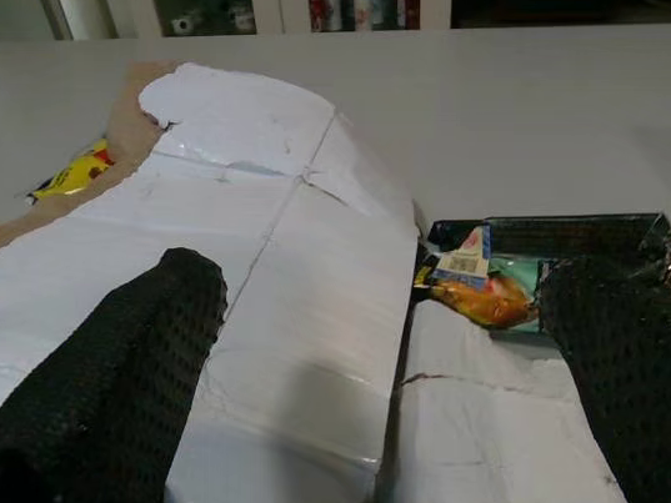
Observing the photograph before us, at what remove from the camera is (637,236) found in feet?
0.610

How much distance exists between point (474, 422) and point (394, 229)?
0.086 meters

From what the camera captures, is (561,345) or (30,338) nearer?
(561,345)

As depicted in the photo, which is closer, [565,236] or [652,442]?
[652,442]

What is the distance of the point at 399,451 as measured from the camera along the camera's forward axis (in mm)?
132

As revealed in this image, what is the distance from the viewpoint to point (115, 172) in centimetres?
20.5

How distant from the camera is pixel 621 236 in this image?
7.43 inches

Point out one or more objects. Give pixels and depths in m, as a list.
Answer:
- small dark snack packet (516,266): 0.198 m
- cardboard (280,252): 0.166 m

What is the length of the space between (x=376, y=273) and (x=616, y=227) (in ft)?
0.317

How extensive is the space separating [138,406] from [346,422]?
73 mm

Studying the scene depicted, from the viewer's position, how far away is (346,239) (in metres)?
0.185

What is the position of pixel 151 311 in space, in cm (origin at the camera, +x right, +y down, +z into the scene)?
(-2.6, 0.9, 7.4)

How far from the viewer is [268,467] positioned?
11.7 centimetres

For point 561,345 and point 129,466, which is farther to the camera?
point 561,345

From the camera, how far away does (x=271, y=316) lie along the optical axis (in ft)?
0.480

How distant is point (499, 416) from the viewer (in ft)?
0.467

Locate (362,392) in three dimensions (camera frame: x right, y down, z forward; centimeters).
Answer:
(0.7, 3.9, 13.9)

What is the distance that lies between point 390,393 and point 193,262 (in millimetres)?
76
